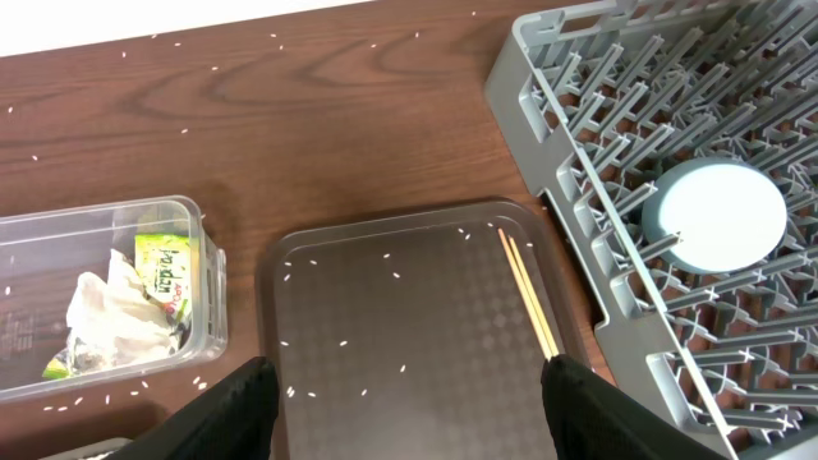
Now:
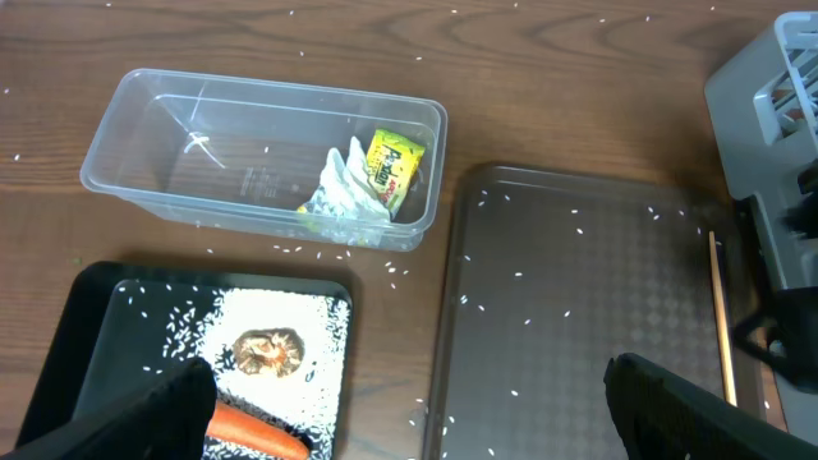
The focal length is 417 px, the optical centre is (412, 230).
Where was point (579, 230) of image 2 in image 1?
[395, 274]
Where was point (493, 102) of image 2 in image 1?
[279, 160]
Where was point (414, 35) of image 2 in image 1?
[174, 104]
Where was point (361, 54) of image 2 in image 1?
[113, 141]
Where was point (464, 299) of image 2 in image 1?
[291, 391]
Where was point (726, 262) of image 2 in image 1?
[542, 259]
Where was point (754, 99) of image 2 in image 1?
[519, 100]
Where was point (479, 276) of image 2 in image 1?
[303, 359]
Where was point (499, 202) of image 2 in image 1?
[306, 270]
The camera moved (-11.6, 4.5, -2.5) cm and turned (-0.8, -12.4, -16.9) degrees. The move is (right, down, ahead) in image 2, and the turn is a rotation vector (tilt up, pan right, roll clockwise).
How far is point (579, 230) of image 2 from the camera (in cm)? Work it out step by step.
In image 1: (395, 274)
Lens distortion: small
Corrected for the turn = (395, 274) rotated by (0.8, 12.4, 16.9) degrees = (473, 275)
Disparity in x = 473 - 579 = -106 px
Pixels from centre = 473 - 412 = 61 px
Depth = (focal length * move right - pixels from centre * move ahead) / disparity = (417 * (-11.6) - 61 * (-2.5)) / (-106) = (-4837.2 - (-152.5)) / (-106) = -4684.7 / (-106) = 44.2 cm
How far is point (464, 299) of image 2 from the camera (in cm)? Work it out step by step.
In image 1: (291, 391)
Lens distortion: small
Corrected for the turn = (291, 391) rotated by (0.8, 12.4, 16.9) degrees = (346, 350)
Disparity in x = 346 - 464 = -118 px
Pixels from centre = 346 - 412 = -66 px
Depth = (focal length * move right - pixels from centre * move ahead) / disparity = (417 * (-11.6) - (-66) * (-2.5)) / (-118) = (-4837.2 - 165) / (-118) = -5002.2 / (-118) = 42.4 cm
